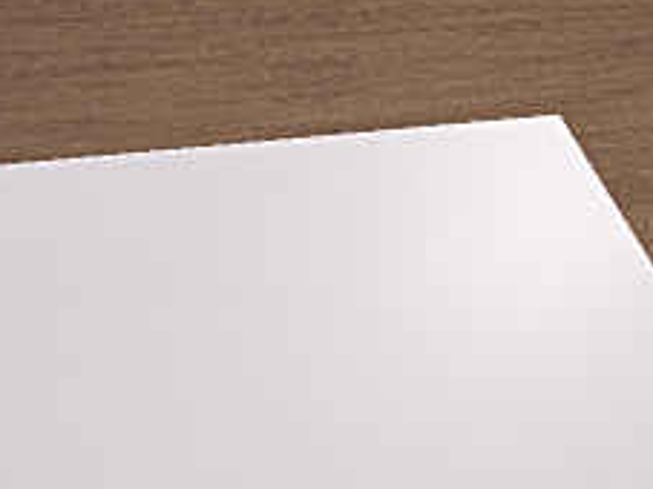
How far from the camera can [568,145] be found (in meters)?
0.378

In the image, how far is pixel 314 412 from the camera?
278mm

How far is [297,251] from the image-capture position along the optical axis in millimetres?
312

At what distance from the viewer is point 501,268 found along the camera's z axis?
331 millimetres
